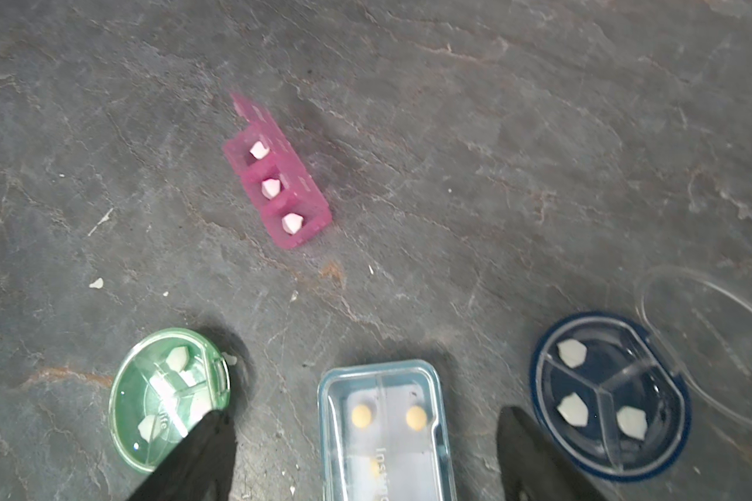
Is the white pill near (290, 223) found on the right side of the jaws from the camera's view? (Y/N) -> N
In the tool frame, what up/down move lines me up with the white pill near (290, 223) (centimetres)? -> down by 4.2 centimeters
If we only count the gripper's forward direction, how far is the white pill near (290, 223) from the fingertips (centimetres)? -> roughly 16.9 centimeters
